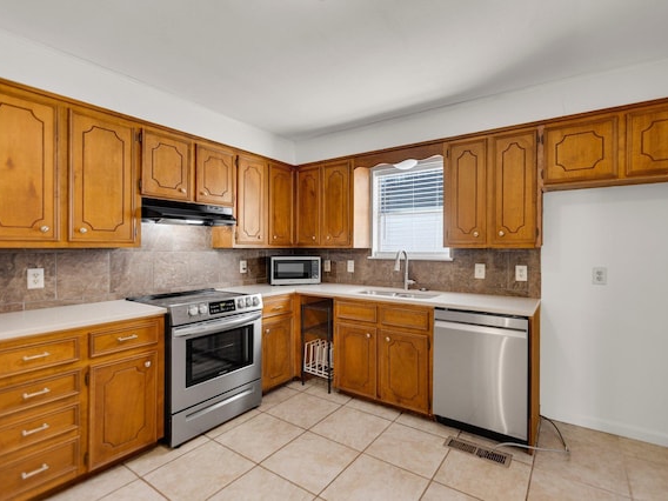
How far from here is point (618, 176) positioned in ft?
7.23

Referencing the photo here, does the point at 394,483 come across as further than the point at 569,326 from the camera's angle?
No

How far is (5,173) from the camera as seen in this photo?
200 centimetres

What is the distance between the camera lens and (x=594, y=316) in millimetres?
2471

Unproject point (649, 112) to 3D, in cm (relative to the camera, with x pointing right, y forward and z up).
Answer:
(203, 213, 89)

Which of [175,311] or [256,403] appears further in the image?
[256,403]

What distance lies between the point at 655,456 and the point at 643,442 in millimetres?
172

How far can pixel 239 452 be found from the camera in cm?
227

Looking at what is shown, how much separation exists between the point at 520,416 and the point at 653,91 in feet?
7.48

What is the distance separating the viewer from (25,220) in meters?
2.07

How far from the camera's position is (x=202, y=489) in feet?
6.32

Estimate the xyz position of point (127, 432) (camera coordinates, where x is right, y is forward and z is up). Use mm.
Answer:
(-1270, 2160, -1122)

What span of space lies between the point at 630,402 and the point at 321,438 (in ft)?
7.24

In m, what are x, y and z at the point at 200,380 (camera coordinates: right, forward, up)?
(-0.95, 2.50, -0.93)

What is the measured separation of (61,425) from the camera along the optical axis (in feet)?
6.27

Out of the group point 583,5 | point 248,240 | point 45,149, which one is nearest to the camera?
point 583,5

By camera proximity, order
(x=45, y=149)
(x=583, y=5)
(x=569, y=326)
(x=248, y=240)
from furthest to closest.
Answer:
1. (x=248, y=240)
2. (x=569, y=326)
3. (x=45, y=149)
4. (x=583, y=5)

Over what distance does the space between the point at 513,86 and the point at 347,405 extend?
2.86 m

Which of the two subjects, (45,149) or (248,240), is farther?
(248,240)

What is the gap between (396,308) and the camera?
9.00 ft

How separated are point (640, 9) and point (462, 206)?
4.91 ft

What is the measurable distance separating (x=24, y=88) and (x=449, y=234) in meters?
3.02

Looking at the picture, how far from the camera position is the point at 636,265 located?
91.9 inches
